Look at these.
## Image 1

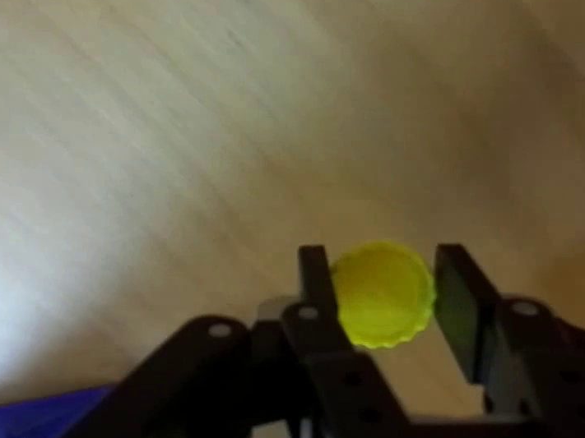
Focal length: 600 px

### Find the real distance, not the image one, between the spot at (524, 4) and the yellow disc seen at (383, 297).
The estimated distance from the yellow disc seen at (383, 297) to the spot at (524, 4) is 9.7cm.

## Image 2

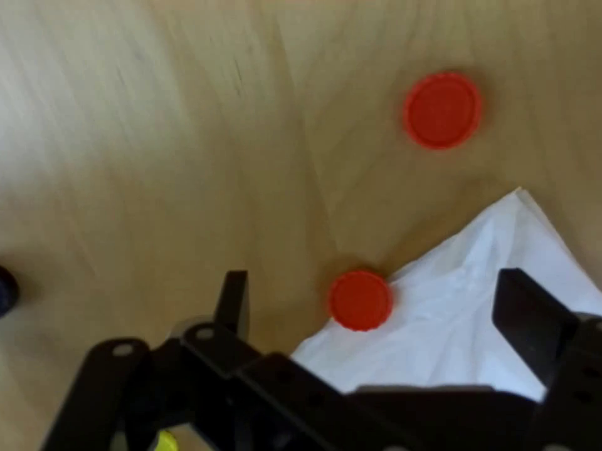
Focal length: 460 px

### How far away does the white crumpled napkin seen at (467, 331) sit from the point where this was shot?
The white crumpled napkin seen at (467, 331) is at a depth of 23.9cm.

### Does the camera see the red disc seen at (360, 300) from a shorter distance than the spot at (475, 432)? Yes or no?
no

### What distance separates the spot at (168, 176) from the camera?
The spot at (168, 176) is at a depth of 21.0cm.

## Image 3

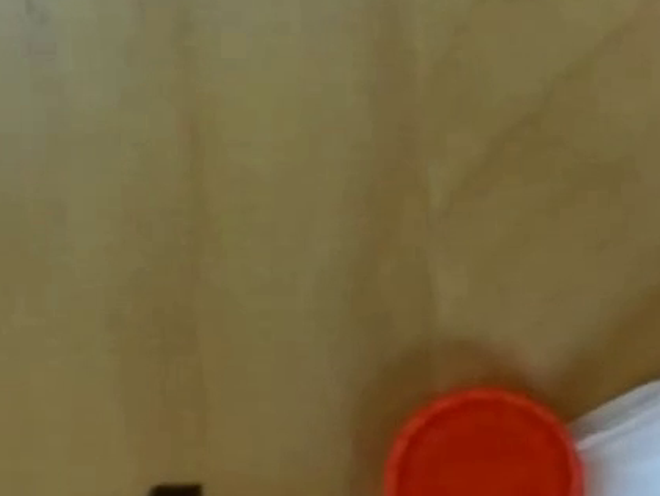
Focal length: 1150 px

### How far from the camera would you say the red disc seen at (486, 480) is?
The red disc seen at (486, 480) is at a depth of 18.5cm.

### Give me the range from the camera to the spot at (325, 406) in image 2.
The spot at (325, 406) in image 2 is at a depth of 8.3cm.

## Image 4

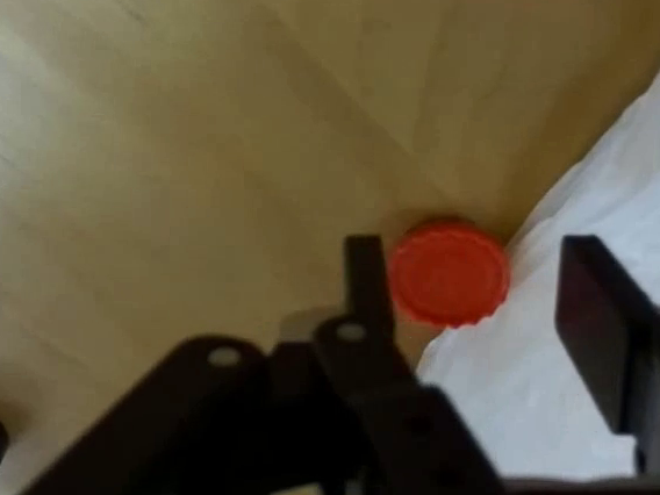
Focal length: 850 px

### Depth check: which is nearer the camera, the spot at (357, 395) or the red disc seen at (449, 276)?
Looking at the spot at (357, 395) and the red disc seen at (449, 276), what sits nearer the lens is the spot at (357, 395).

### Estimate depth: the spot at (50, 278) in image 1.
The spot at (50, 278) in image 1 has a depth from the camera of 22.2cm.

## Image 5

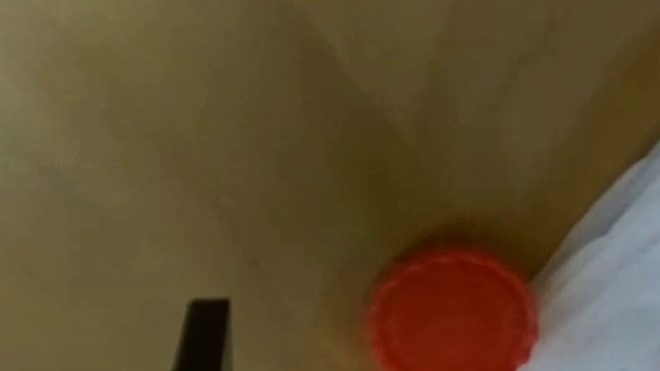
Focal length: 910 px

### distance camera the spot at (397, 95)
From the lens, the spot at (397, 95) is about 16.0cm away.

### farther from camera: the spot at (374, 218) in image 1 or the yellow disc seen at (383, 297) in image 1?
Of the spot at (374, 218) in image 1 and the yellow disc seen at (383, 297) in image 1, the one farther from the camera is the spot at (374, 218) in image 1.

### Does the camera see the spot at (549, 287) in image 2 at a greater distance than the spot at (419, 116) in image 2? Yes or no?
yes

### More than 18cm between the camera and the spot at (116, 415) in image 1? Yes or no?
no

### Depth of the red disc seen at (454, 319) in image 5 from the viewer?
The red disc seen at (454, 319) in image 5 has a depth from the camera of 17.5cm.

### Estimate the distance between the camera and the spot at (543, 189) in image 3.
The spot at (543, 189) in image 3 is at a depth of 18.0cm.

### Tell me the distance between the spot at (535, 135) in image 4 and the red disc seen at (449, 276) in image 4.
The distance of the spot at (535, 135) in image 4 from the red disc seen at (449, 276) in image 4 is about 4.4cm.

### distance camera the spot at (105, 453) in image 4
The distance from the camera to the spot at (105, 453) in image 4 is 10.1cm.

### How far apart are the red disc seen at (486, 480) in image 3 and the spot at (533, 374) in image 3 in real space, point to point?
The red disc seen at (486, 480) in image 3 and the spot at (533, 374) in image 3 sit about 1.9cm from each other.

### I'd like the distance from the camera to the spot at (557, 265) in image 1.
The distance from the camera to the spot at (557, 265) in image 1 is 20.9cm.

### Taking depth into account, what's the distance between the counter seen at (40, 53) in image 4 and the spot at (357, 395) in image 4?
As the crow flies, the counter seen at (40, 53) in image 4 to the spot at (357, 395) in image 4 is 12.7cm.

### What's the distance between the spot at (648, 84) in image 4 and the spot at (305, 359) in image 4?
In the real scene, the spot at (648, 84) in image 4 and the spot at (305, 359) in image 4 are separated by 11.7cm, point to point.

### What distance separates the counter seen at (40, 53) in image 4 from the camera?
The counter seen at (40, 53) in image 4 has a depth from the camera of 19.2cm.

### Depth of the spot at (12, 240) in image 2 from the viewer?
Looking through the camera, the spot at (12, 240) in image 2 is about 22.1cm away.

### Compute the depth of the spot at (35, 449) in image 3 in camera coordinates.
Measured from the camera, the spot at (35, 449) in image 3 is 18.6cm away.

